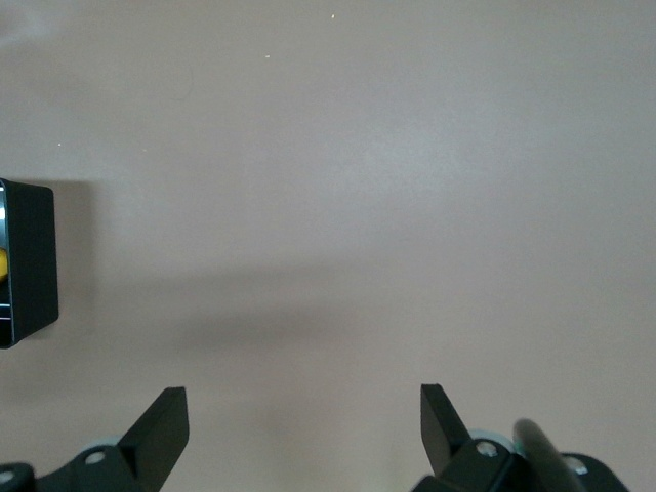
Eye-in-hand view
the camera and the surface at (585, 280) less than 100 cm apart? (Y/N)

Y

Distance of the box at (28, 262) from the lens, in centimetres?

57.4 cm

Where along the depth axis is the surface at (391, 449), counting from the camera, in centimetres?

66.0 cm

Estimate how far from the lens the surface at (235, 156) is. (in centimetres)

61.7 cm

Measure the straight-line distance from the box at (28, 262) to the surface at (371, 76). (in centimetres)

57.6 cm

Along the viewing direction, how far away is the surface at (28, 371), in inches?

26.6 in

